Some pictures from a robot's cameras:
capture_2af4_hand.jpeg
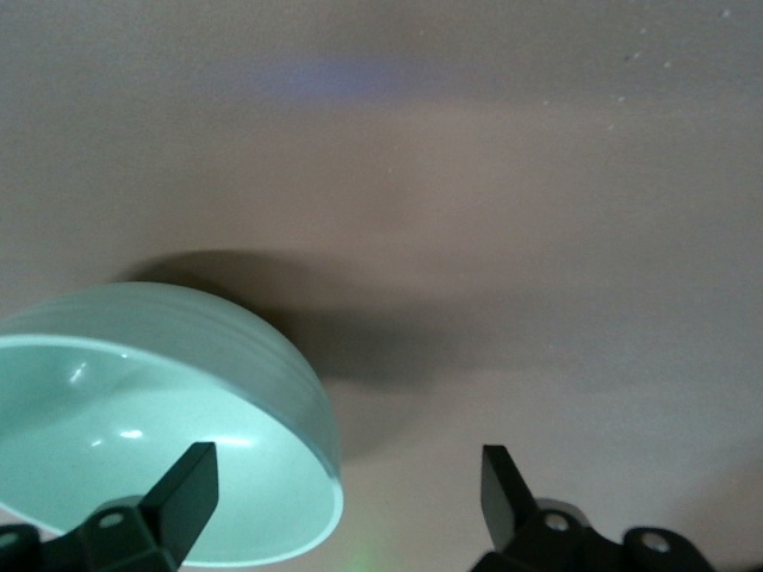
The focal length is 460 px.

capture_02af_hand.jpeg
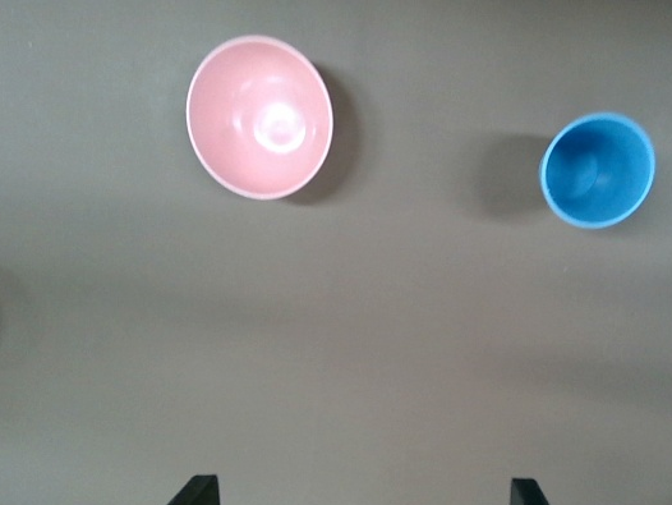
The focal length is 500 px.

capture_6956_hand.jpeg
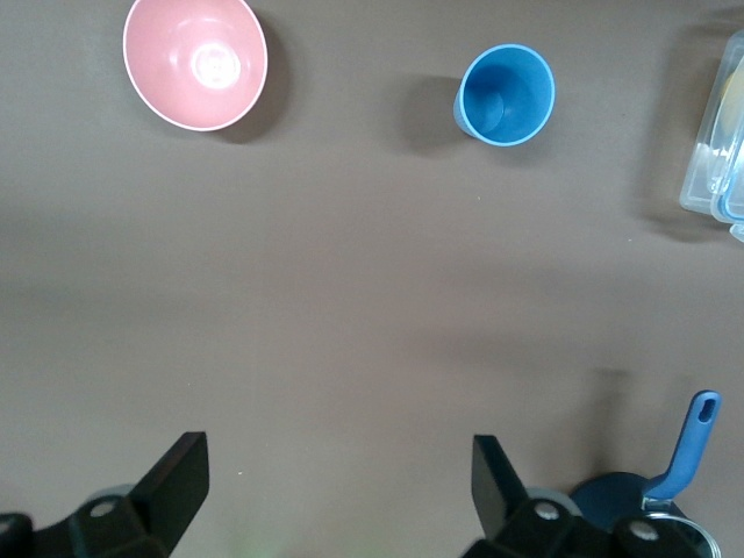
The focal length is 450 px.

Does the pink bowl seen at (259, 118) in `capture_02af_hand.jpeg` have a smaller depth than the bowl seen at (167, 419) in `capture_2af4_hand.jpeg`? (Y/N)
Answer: N
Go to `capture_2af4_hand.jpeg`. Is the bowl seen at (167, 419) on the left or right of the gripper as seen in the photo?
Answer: left
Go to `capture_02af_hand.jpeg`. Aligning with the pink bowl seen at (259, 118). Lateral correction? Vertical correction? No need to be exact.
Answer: left by 127mm, up by 209mm
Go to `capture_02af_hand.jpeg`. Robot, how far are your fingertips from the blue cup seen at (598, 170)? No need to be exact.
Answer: 411mm
